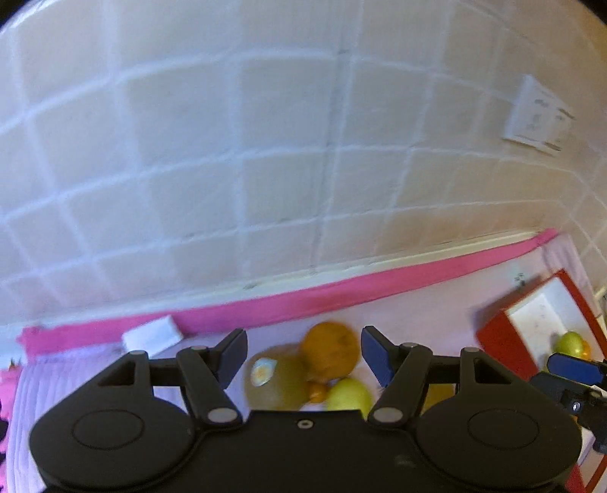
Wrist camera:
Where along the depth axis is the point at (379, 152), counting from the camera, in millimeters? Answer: ~222 millimeters.
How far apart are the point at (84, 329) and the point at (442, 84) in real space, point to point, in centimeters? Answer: ~42.2 centimeters.
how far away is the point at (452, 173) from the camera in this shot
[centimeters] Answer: ~26.5 centimeters.
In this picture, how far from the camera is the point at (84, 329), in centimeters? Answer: ~23.7 centimeters.
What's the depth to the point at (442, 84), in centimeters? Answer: ~17.9 centimeters.
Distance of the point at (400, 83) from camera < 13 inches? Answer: Yes.
